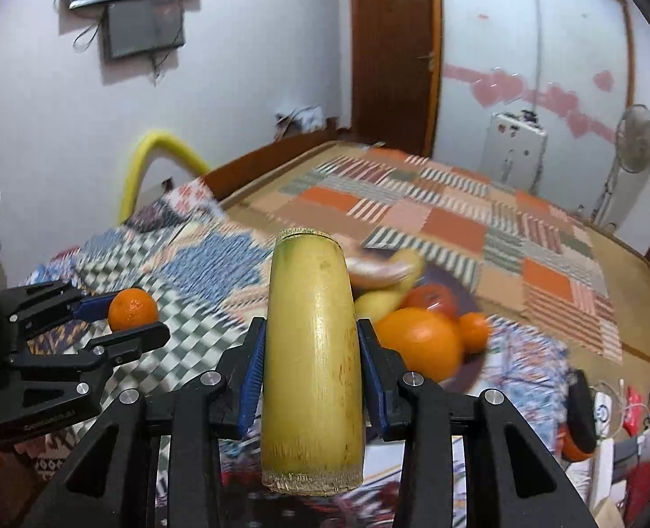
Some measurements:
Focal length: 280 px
1. Which is the more distant of the point at <439, 298> and the point at <418, 165>?
The more distant is the point at <418, 165>.
2. What is the distance between the camera and the point at <541, 257>?
Estimated at 62.2cm.
3. Tell me how far into the scene the point at <484, 120> sits, measured from the camera.
That's 148.1cm.
4. Could you estimate how far the point at <486, 398> is from the camera?
Around 6.5cm.
5. what depth is the point at <135, 68> at
I'd estimate 76.2cm.
6. Estimate the real-world distance between the point at <445, 324> and the point at <486, 398>.
They're about 9.5cm apart.
